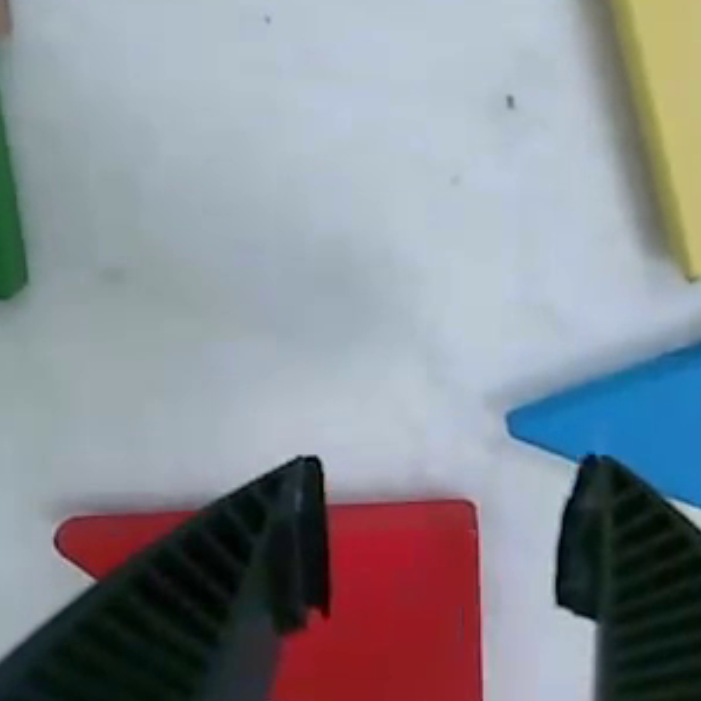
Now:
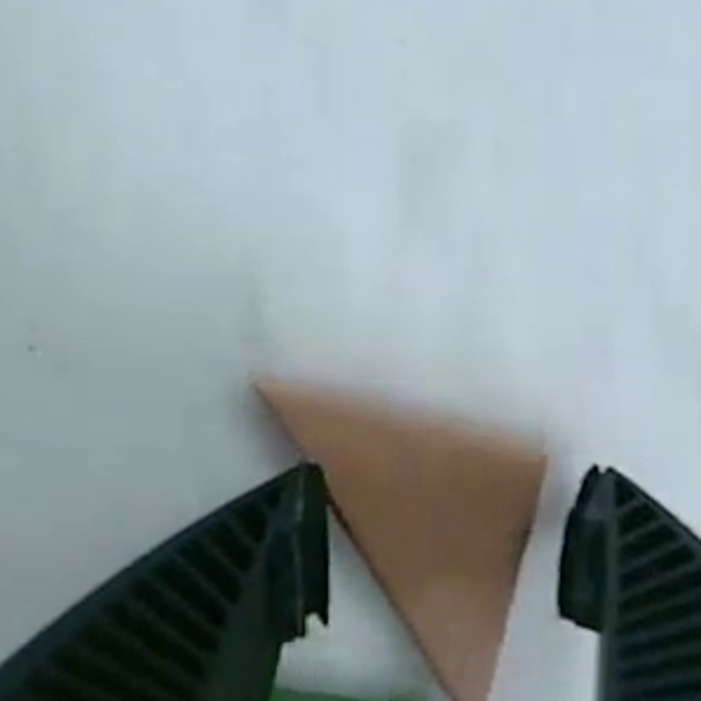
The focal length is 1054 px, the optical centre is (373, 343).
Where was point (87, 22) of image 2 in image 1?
out of view
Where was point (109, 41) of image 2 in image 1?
out of view
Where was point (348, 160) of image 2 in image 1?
out of view
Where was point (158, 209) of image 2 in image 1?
out of view
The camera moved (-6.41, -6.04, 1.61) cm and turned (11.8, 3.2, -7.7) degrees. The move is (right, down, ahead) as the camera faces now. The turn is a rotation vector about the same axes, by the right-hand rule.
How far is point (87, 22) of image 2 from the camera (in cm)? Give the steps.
Same point in image 1: out of view, so can't triangulate
Depth ≈ 12.1 cm
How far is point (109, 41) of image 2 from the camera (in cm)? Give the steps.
Same point in image 1: out of view, so can't triangulate
Depth ≈ 12.1 cm
